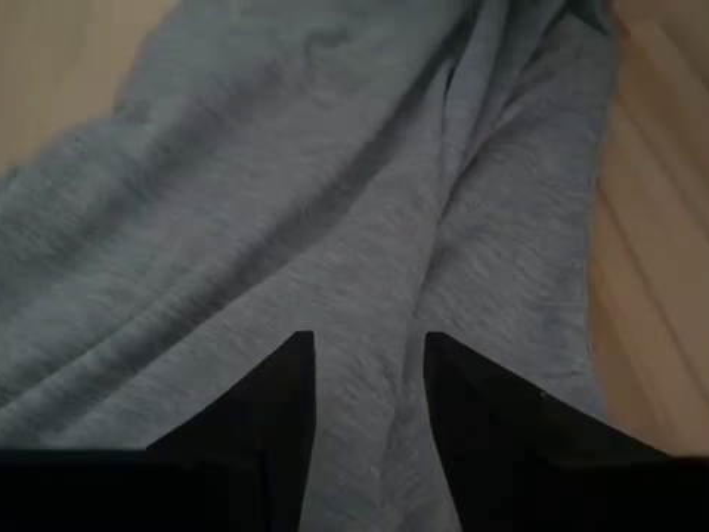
Input: Need depth of point (x=272, y=55) from the camera. Measure in millimetres.
Output: 235
Input: For this image, determine the depth of point (x=680, y=152). Measure in millimetres.
Output: 238
Input: I'm trying to figure out if point (x=206, y=342) or point (x=399, y=234) is closer to the camera. Which?
Output: point (x=206, y=342)
Input: What's farther from the viewpoint: point (x=411, y=308) or point (x=253, y=139)?
Output: point (x=253, y=139)
